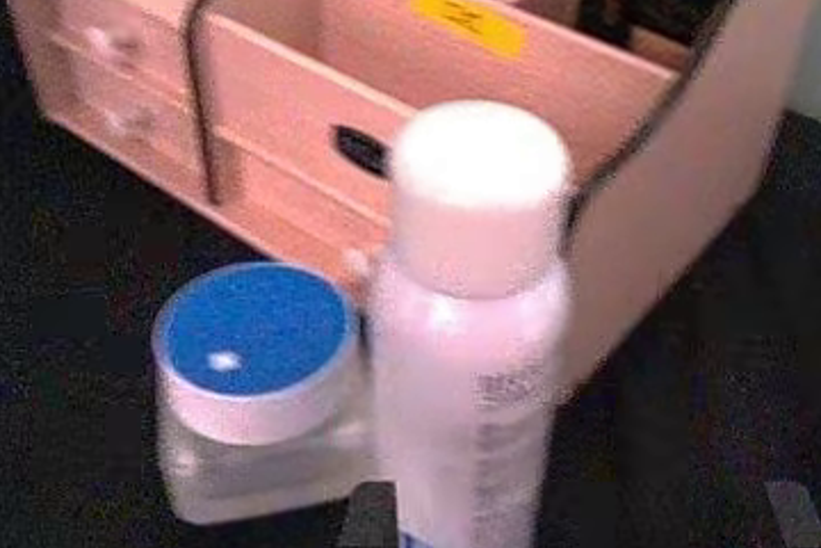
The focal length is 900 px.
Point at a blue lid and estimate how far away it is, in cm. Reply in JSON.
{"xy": [252, 329], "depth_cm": 25.2}
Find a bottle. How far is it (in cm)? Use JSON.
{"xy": [468, 288], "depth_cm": 17.7}
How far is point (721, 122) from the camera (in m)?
0.327
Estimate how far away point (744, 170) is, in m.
0.392
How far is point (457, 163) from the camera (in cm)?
17.0
